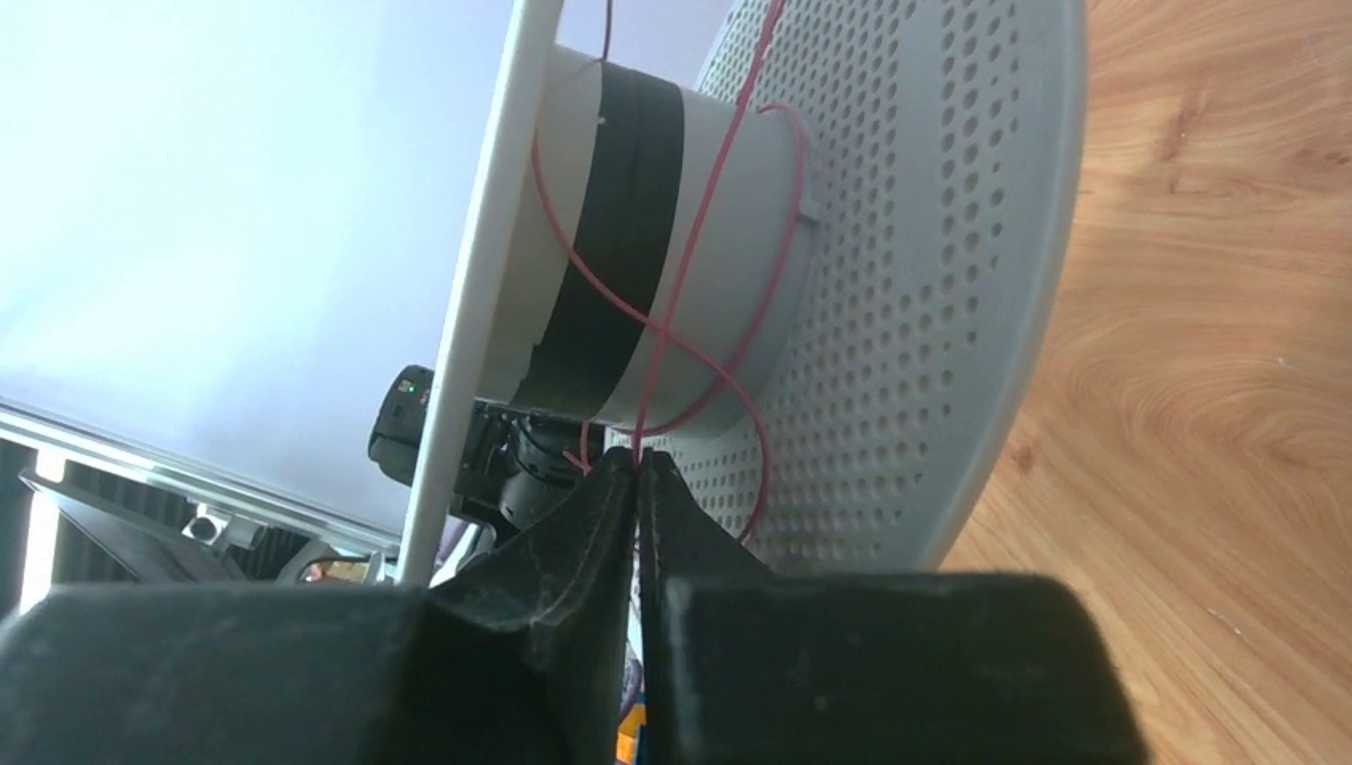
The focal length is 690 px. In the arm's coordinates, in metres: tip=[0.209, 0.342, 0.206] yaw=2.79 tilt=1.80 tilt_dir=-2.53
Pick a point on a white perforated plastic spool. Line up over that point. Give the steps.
White perforated plastic spool: pixel (936, 86)
Spot straight below the gripper: (641, 461)
Offset right in the image ≈ 0.083 m
Offset up in the image ≈ -0.030 m (measured in the arm's xy plane; from this camera angle, the point appears above the landing spot)
Image right, in the arm's axes = (cos(yaw), sin(yaw)) = (cos(2.79), sin(2.79)) = (-0.939, 0.344)
Image up, in the arm's axes = (-sin(yaw), cos(yaw)) = (-0.344, -0.939)
Move = offset right · image right + offset up · image up = 0.083 · (-0.939, 0.344) + (-0.030) · (-0.344, -0.939) = (-0.068, 0.057) m
Target = tip + move = (0.209, 0.342) + (-0.068, 0.057) = (0.141, 0.399) m
Length of the move = √((-0.068)² + 0.057²) = 0.089 m
Lined up before the move (within 0.02 m)? 0.089 ≥ 0.02, so no
